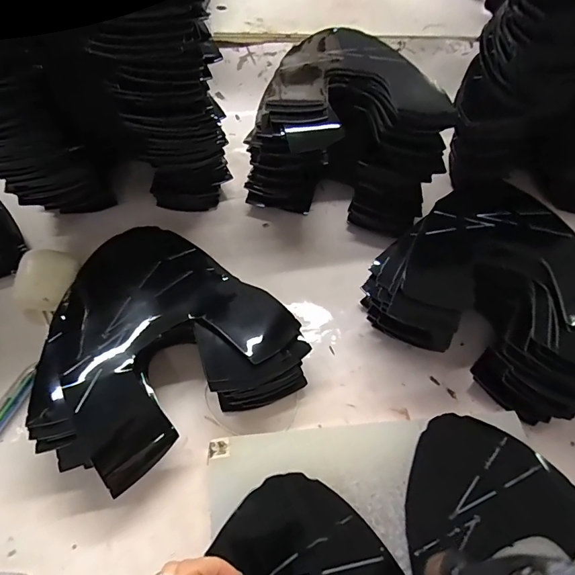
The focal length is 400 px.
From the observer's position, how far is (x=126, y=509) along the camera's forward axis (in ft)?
1.001

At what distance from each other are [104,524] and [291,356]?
19.0 cm

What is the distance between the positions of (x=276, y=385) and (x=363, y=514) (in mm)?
120

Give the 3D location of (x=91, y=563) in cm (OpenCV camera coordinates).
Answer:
(-13.8, 19.5, 28.2)

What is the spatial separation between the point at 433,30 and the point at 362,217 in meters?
0.406

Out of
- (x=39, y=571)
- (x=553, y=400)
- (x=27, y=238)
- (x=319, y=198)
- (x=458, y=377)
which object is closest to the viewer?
(x=39, y=571)

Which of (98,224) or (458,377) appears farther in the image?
(98,224)

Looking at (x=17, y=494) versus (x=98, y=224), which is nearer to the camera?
(x=17, y=494)

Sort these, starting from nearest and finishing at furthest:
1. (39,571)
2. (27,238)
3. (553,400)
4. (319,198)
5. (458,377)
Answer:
(39,571)
(553,400)
(458,377)
(27,238)
(319,198)

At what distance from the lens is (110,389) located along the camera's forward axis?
30.4 centimetres

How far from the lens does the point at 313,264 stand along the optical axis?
46.1 centimetres

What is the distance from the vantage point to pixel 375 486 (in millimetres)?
313

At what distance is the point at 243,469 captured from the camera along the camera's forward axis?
31.0 centimetres

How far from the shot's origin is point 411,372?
0.397 metres

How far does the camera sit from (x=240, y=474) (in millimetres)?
307

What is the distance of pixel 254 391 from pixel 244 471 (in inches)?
2.49

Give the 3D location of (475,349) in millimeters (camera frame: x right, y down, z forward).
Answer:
(193, 64, 411)

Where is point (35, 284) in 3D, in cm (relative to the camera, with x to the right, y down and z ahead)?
(-23.9, -0.3, 38.0)

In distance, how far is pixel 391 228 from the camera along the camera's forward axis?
46.9 cm

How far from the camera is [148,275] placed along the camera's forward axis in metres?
0.368

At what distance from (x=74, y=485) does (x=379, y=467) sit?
240mm

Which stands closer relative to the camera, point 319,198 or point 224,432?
point 224,432
